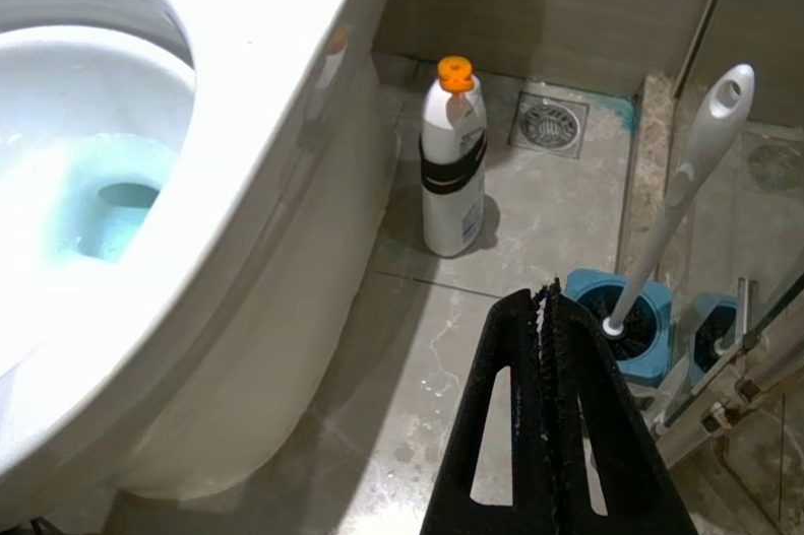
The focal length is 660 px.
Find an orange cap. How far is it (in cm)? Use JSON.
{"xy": [453, 66], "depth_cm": 57.9}
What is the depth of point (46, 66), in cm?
50.6
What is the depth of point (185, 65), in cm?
48.1
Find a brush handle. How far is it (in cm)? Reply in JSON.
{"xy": [725, 109], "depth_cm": 36.5}
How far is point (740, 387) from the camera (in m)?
0.41
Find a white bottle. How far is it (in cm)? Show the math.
Location: (453, 134)
Opposite edges: (421, 156), (483, 156)
Size in the image = 483 − 421 = 62 px
Actual size ≈ 6.4 cm
Depth = focal length × actual size ÷ size in the image = 660 × 6.4 ÷ 62 = 68.1 cm
